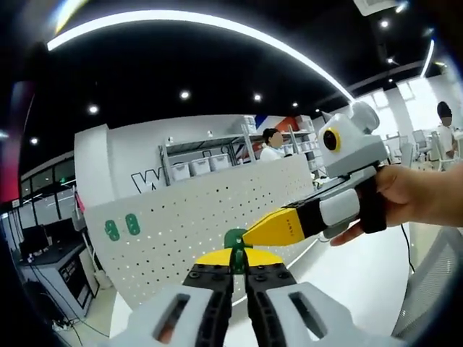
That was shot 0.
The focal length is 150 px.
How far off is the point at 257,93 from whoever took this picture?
128.8 inches
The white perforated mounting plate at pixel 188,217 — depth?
12.3 inches
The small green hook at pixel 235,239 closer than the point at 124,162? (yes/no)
yes
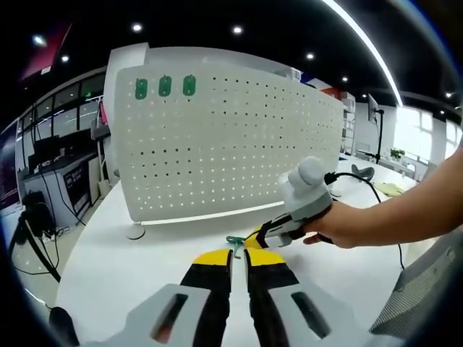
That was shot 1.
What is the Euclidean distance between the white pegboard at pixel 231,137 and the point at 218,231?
8.5 inches
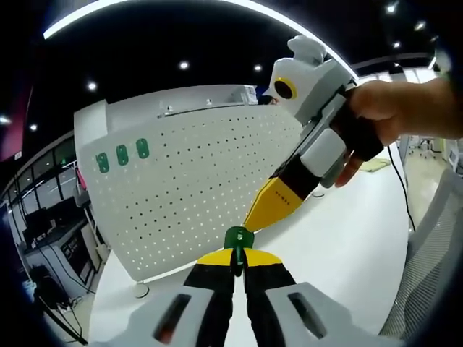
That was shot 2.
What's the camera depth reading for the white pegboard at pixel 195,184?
13.8 inches
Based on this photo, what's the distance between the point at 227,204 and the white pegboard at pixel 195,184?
3.9 inches
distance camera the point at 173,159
12.7 inches
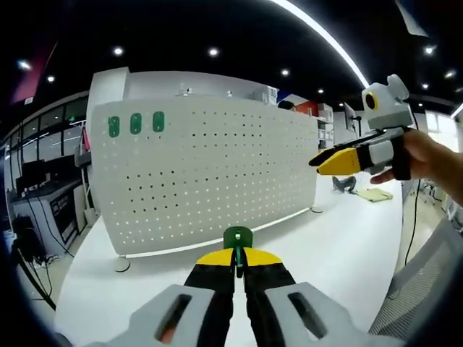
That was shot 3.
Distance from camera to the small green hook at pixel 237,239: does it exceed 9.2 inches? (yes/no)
no
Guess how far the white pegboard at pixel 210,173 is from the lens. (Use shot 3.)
13.9 inches
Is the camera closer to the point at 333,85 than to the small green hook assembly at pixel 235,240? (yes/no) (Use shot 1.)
no
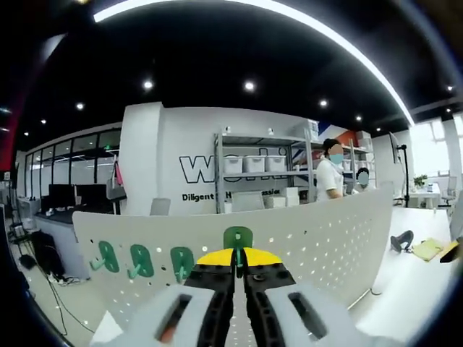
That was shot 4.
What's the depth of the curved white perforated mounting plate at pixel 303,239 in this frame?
7.0 inches
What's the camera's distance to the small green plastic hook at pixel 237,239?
4.7 inches
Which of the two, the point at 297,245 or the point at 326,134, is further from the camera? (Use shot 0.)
the point at 297,245
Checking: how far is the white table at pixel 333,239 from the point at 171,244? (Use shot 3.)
17.5 inches
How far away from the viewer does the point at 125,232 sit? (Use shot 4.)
5.1 inches
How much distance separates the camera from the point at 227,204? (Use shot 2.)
15.5 inches
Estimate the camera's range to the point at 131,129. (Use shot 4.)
80.1 inches
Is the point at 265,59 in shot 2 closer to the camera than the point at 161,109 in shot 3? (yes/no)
no
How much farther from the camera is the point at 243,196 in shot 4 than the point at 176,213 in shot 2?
70.7 inches
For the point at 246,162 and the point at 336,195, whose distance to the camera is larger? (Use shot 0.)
the point at 246,162
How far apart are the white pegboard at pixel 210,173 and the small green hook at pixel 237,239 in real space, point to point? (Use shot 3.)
9.8 inches
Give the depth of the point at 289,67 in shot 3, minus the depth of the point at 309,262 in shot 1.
96.3 inches
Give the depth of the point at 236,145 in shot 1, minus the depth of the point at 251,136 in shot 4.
-73.7 inches
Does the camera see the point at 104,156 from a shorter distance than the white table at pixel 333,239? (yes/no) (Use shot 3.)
yes
